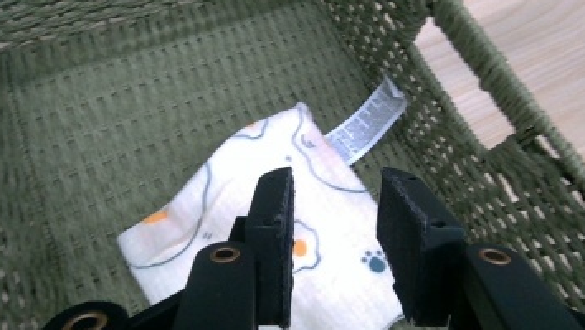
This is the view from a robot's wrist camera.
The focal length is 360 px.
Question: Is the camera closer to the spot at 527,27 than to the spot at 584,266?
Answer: No

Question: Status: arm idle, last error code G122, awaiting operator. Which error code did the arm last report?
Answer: G122

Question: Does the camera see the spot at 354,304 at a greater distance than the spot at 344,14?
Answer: No

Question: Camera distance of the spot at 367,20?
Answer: It's 25.7cm away.

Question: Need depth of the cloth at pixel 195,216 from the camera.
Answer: 21.8cm or so.

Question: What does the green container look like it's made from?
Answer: It seems to be made of woven cord or a straw-like fibre.

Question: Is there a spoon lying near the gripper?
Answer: No, there's no spoon in view.

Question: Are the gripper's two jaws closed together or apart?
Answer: The two jaws are apart, with a gap between them.

